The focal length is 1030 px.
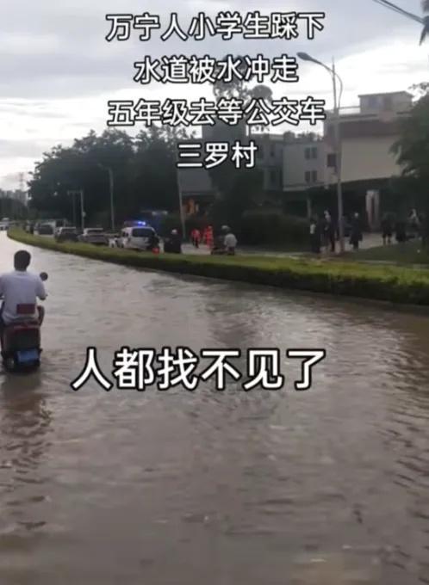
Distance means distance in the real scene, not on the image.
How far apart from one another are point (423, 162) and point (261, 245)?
1741 centimetres

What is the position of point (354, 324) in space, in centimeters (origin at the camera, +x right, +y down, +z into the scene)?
(210, 48, 1541)

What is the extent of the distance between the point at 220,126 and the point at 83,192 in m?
37.7

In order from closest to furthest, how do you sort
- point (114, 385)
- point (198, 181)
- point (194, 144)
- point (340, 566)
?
point (340, 566), point (194, 144), point (114, 385), point (198, 181)

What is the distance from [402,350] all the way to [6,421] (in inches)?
223

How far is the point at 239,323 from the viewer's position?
1556 centimetres

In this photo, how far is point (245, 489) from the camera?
6.07 metres

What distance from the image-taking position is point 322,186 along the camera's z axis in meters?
53.8

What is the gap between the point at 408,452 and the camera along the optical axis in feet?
23.2

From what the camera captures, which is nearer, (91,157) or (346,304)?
(346,304)

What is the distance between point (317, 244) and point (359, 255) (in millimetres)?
2111

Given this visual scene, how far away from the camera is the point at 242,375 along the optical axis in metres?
10.2

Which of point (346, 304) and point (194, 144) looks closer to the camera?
point (194, 144)

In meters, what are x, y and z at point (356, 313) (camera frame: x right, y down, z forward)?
(2.37, 0.35, 17.23)

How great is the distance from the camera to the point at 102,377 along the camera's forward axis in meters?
9.01

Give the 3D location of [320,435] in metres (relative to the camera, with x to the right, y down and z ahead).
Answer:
(0.78, 1.05, 7.55)

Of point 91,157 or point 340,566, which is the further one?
point 91,157

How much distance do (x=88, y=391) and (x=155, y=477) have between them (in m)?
3.40

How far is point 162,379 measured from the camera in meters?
8.71

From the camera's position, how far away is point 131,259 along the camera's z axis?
3494 centimetres

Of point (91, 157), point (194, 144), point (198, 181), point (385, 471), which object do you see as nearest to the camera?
point (385, 471)

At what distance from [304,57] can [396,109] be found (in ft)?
156

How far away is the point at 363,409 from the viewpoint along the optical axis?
8.61 m
